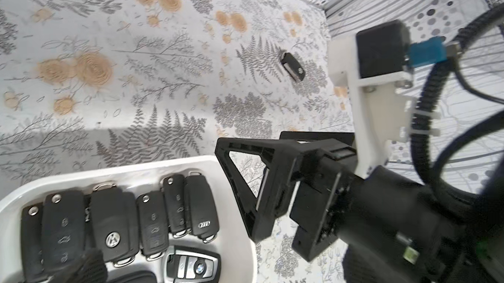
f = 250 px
Q1. Looking at the picture, what's the actual width of the key near (150,201)? (Unit: centimeters) Answer in JSON.
A1. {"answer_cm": 3.0}

Q2. Please compute the straight-line distance between the chrome-ended fob near (192,266) and the key near (150,201). (Unit: centimeters) Answer in JSON.
A2. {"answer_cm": 9.0}

Q3. Estimate how far from the lens the key near (150,201) is. (Unit: centimeters) Answer in JSON.
A3. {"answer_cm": 29.0}

